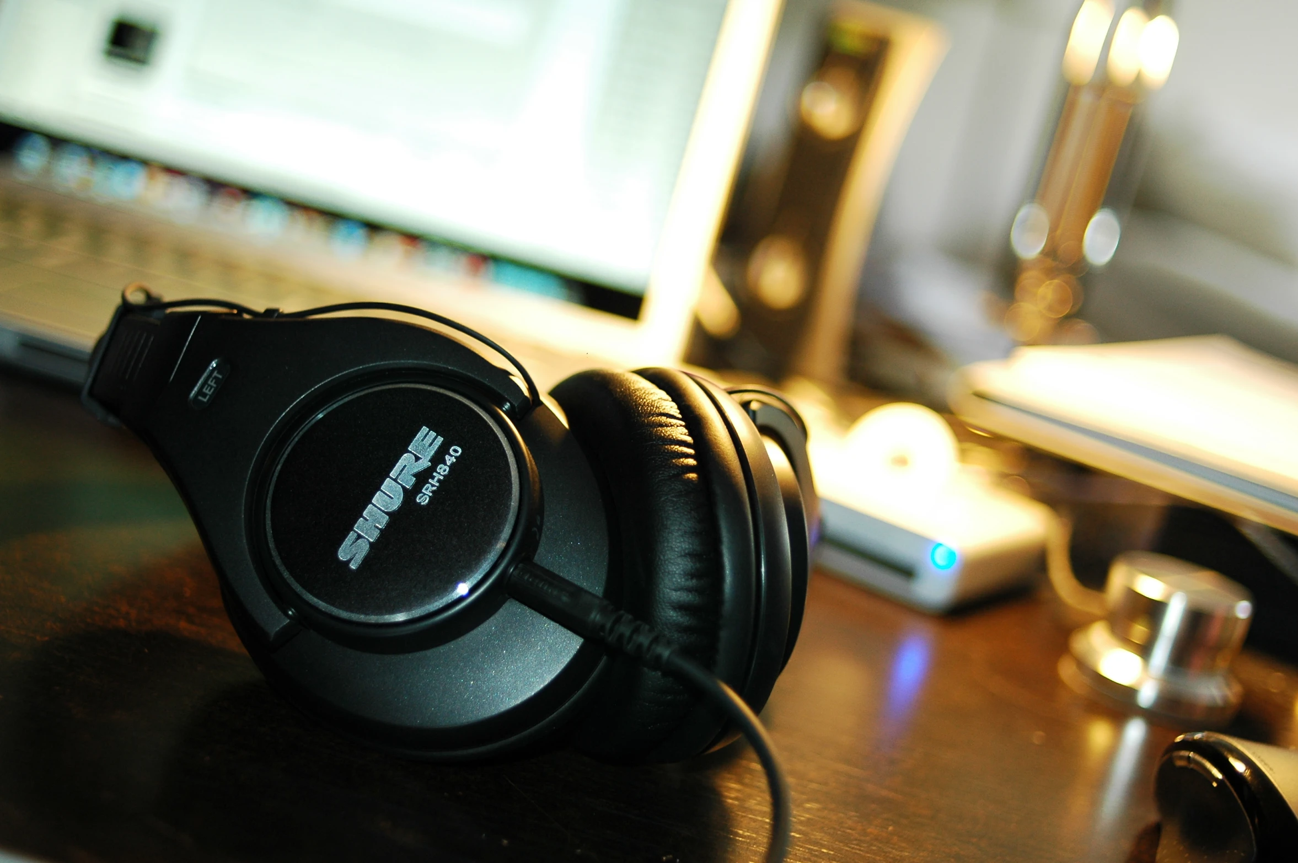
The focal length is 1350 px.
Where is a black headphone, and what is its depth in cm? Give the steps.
Pixel: (457, 508)
Endpoints: (83, 398), (800, 622)
Apparent size = sqrt((800 - 83)**2 + (622 - 398)**2) = 751 px
Actual size ~ 18.7 cm
Depth = focal length * actual size / apparent size = 1350 * 18.7 / 751 = 33.6 cm
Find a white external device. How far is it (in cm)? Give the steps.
Pixel: (919, 513)
Endpoints: (810, 448), (1031, 578)
Apparent size = sqrt((1031 - 810)**2 + (578 - 448)**2) = 256 px
Actual size ~ 10.4 cm
Depth = focal length * actual size / apparent size = 1350 * 10.4 / 256 = 54.8 cm
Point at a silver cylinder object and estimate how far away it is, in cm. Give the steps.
Pixel: (1164, 640)
Endpoints: (1069, 637), (1242, 643)
Apparent size = sqrt((1242 - 1069)**2 + (643 - 637)**2) = 173 px
Actual size ~ 6.2 cm
Depth = focal length * actual size / apparent size = 1350 * 6.2 / 173 = 48.4 cm
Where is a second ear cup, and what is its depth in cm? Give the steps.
Pixel: (665, 558)
Endpoints: (645, 379), (680, 757)
Apparent size = sqrt((680 - 645)**2 + (757 - 379)**2) = 380 px
Actual size ~ 9.4 cm
Depth = focal length * actual size / apparent size = 1350 * 9.4 / 380 = 33.4 cm
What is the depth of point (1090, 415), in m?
0.55
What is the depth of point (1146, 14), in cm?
65.0
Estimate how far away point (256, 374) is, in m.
0.35
